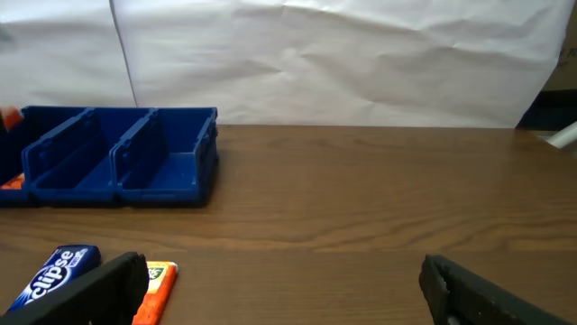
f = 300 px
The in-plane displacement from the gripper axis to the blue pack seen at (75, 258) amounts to 0.201 m left and 0.133 m down.
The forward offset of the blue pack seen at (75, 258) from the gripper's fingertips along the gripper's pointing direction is 0.123 m.
